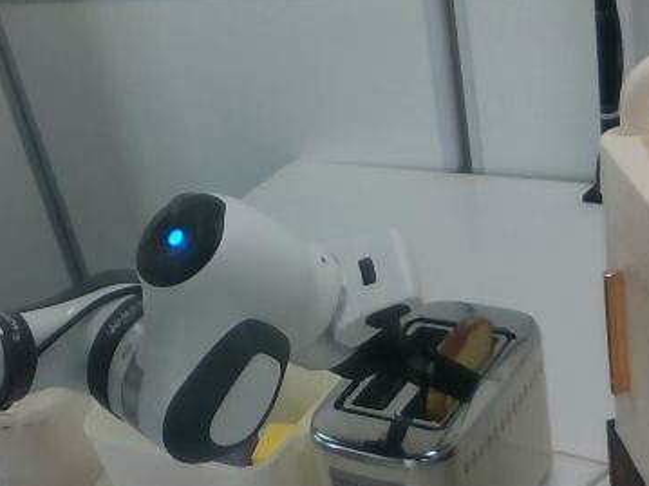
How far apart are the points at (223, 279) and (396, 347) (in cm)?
21.3
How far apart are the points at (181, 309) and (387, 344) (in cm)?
21.0
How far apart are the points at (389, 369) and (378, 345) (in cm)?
5.6
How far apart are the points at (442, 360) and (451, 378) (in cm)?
2.2
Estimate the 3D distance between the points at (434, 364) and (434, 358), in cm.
0.4
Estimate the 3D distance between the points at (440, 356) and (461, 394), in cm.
4.7
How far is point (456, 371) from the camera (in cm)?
87.3
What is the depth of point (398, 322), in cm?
86.5
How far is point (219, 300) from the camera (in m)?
0.708
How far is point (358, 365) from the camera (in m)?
0.851
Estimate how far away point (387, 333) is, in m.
0.850
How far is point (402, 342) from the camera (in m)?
0.867
